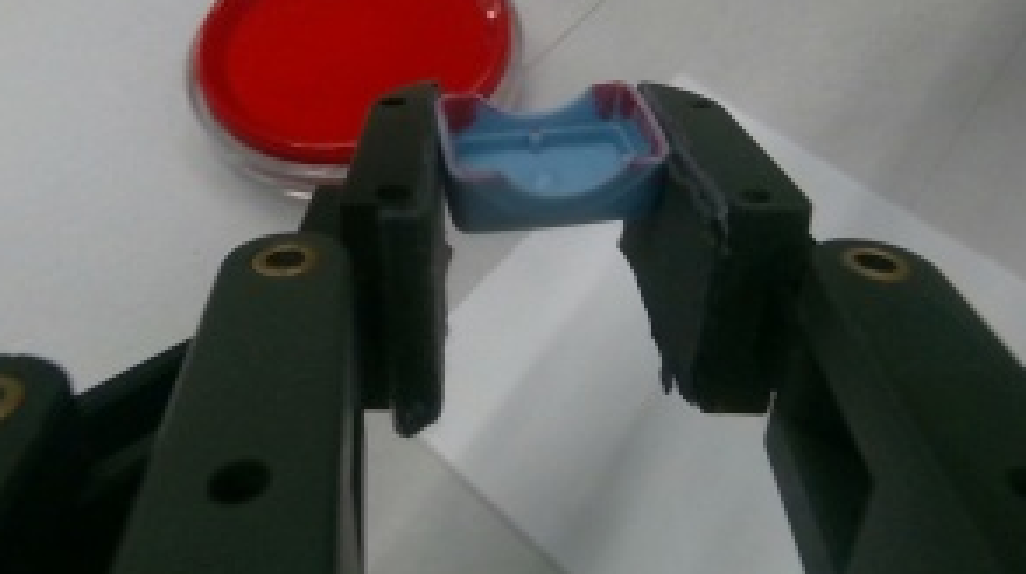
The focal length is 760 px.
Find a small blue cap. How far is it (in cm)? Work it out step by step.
Pixel: (551, 159)
Endpoints: (551, 114), (562, 226)
Size in pixels = sqrt((562 - 551)^2 + (226 - 114)^2) = 113 px
True size: about 1.2 cm
Distance from the camera = focal length * true size / size in pixels = 760 * 1.2 / 113 = 8.1 cm
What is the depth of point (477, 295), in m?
0.16
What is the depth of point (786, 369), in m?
0.07
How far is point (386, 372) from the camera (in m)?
0.07
